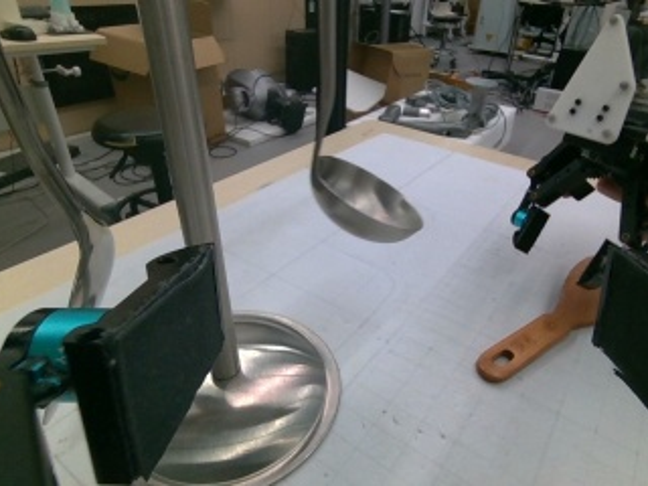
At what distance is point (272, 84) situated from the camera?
2.584m

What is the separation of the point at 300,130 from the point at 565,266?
228.9 cm

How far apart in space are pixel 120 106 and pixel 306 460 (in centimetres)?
261.6

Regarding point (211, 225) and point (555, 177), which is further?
point (555, 177)

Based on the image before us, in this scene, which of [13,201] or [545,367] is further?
[13,201]

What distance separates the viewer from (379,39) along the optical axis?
11.449 ft

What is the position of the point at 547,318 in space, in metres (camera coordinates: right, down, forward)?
(0.180, 0.061, 0.338)

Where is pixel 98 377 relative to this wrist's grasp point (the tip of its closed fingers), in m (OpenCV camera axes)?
(-0.051, 0.011, -0.049)

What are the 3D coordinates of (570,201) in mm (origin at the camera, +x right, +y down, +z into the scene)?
(314, -53, 532)

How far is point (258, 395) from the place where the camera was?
285 millimetres

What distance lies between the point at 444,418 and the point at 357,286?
0.143m

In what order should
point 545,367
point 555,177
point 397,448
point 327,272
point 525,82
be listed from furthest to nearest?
point 525,82, point 327,272, point 555,177, point 545,367, point 397,448

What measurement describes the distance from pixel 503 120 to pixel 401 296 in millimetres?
2150

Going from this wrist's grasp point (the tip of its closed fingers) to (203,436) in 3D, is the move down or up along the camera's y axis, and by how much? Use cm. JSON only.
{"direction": "down", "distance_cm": 10.4}

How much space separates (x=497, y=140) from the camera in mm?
2199

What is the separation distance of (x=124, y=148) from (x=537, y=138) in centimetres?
231.9

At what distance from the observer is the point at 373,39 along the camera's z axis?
3.528 metres

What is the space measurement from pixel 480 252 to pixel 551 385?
16.6cm

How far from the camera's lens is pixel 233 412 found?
10.75 inches

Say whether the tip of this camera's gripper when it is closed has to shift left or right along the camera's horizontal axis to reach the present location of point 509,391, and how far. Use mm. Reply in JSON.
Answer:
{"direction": "right", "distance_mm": 107}

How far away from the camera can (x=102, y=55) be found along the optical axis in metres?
2.191

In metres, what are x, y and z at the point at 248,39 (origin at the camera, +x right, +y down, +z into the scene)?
(-0.501, -1.364, 2.992)

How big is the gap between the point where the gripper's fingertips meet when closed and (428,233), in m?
0.363

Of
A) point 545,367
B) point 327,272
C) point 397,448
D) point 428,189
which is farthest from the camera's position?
point 428,189

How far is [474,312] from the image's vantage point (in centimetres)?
35.9

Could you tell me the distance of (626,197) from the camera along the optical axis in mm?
302

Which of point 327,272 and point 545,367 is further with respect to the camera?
point 327,272
